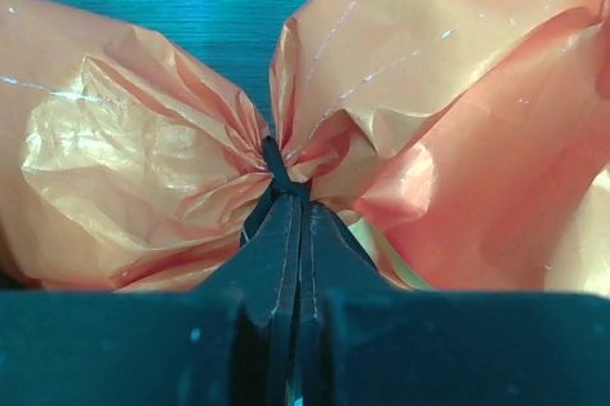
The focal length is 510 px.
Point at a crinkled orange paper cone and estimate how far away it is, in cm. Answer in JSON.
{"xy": [74, 155], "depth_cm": 14.8}
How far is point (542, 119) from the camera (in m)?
0.137
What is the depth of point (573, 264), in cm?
12.8
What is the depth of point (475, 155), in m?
0.139
